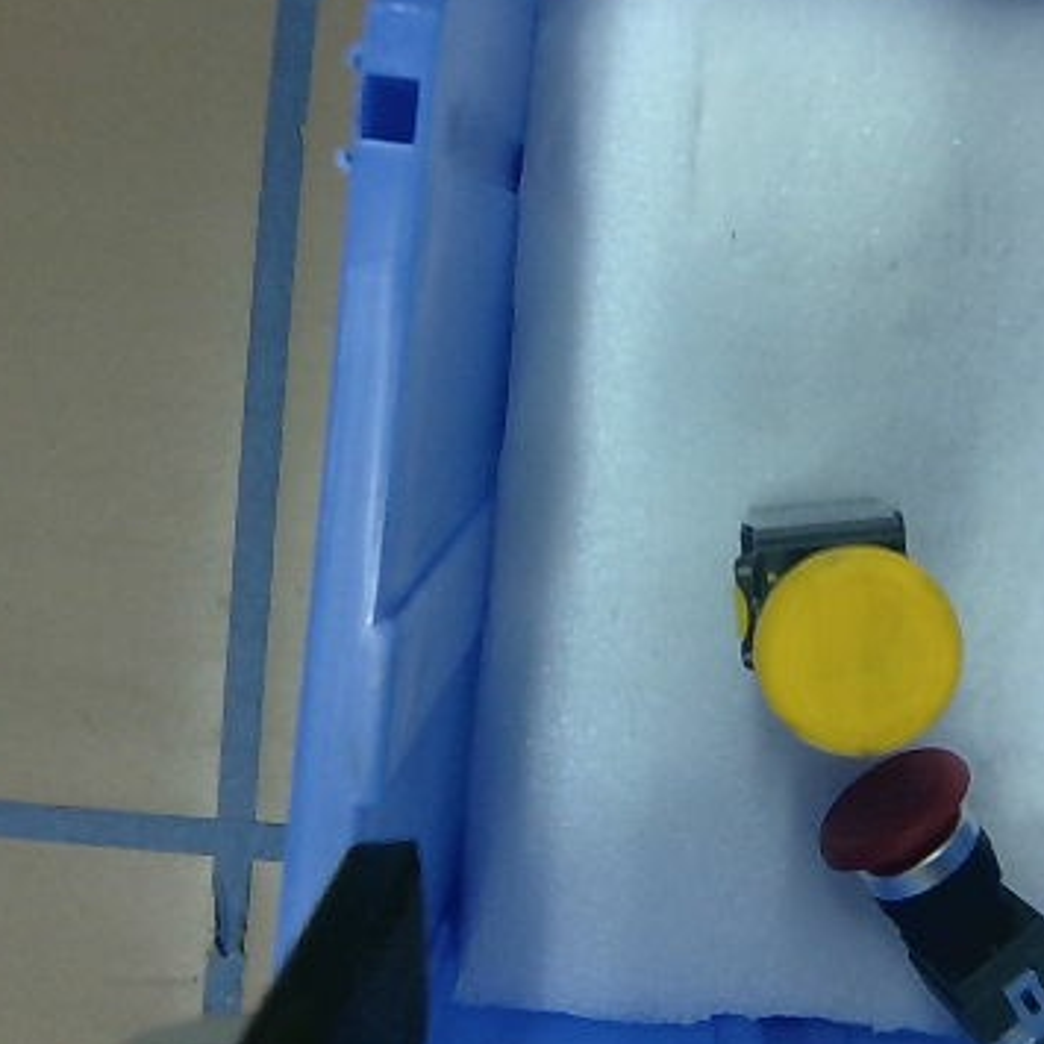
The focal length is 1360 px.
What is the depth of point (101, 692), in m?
0.353
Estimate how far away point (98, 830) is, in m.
0.355
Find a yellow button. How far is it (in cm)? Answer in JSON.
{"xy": [854, 642], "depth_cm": 25.0}
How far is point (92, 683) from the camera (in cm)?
35.2
